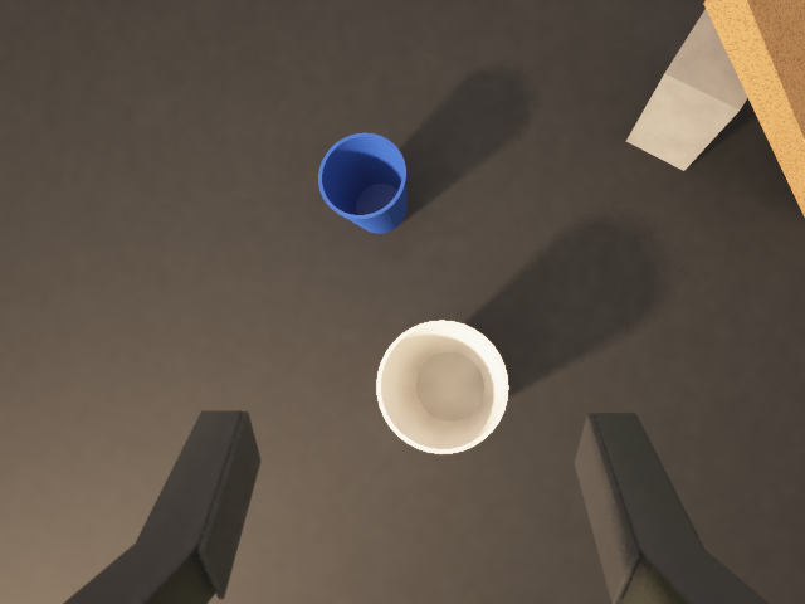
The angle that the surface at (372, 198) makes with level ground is 0°.
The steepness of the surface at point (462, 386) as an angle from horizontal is 0°.
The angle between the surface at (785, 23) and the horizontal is 47°.
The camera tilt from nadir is 12°.
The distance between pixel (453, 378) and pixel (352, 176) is 19 centimetres.
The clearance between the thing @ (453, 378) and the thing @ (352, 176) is 9 centimetres.
